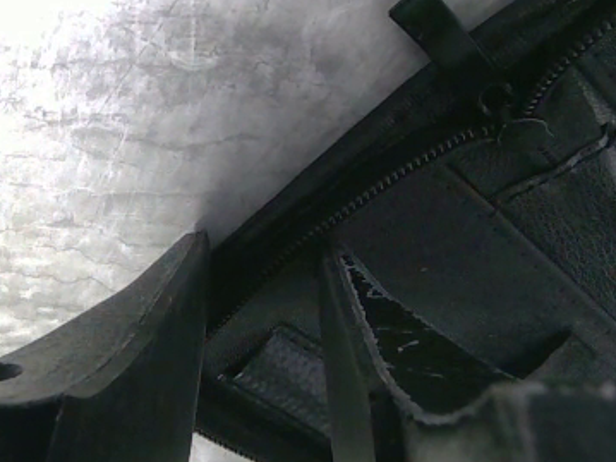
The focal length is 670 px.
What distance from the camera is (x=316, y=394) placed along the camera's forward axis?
0.183 metres

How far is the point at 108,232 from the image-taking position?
15.0 cm

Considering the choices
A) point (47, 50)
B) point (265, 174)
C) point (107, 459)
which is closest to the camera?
point (107, 459)

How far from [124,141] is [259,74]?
32mm

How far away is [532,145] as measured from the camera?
13.8 cm

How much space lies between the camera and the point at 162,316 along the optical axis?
0.330ft

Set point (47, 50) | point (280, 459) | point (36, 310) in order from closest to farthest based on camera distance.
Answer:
point (47, 50) < point (36, 310) < point (280, 459)

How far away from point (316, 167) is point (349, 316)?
0.048 metres

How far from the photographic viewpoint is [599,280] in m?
0.164

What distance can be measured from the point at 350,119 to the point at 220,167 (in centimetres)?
2.9

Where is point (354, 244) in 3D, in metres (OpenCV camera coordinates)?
(0.011, 0.003, 0.155)

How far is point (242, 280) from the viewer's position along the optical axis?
15.5 centimetres

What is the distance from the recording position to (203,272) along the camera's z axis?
144 millimetres

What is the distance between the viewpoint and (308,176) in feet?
0.467

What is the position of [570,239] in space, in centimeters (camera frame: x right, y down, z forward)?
(6.0, 0.2, 15.6)

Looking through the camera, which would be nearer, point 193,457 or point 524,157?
point 524,157

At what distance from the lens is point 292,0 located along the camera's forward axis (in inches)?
4.68

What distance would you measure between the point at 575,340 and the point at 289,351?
0.074 m

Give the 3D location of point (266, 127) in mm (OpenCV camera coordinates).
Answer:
(-8, -21, 135)

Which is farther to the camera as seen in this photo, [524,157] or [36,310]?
[36,310]

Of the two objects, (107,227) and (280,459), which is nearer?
(107,227)

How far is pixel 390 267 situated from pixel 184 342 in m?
0.058

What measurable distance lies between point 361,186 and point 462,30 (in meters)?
0.037
